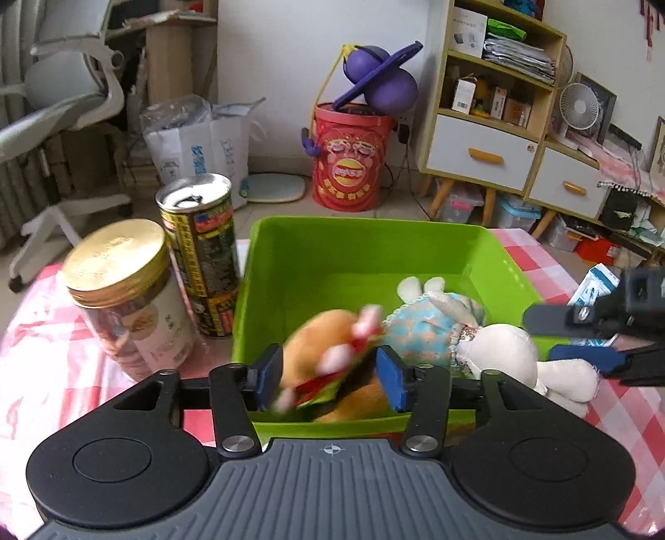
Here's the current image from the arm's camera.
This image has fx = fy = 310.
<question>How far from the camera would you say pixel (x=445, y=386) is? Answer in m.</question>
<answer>0.086 m.</answer>
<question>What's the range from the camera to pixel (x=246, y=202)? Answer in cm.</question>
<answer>Roughly 105.4 cm from the viewpoint.</answer>
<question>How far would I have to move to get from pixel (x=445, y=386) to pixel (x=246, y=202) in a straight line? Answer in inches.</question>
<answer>The distance is about 42.2 in.</answer>
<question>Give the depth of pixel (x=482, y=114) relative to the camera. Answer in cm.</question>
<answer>Around 77.3 cm.</answer>
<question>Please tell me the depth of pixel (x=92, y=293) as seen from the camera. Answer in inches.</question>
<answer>5.7 in.</answer>
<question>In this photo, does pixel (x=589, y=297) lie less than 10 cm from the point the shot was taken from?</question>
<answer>No.</answer>
